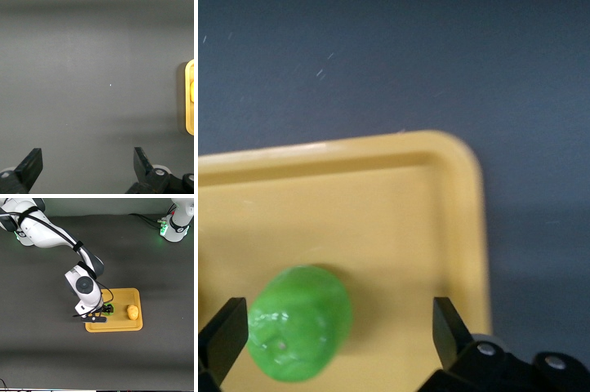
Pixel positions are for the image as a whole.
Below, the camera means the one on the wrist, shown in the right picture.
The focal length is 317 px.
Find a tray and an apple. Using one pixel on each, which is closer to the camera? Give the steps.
Tray: at (401, 205), depth ≈ 25.3 cm
Apple: at (299, 323), depth ≈ 20.1 cm
Depths: 20.1 < 25.3
Answer: apple
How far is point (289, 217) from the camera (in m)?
0.268
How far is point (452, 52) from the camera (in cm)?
23.9
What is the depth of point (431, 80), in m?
0.244
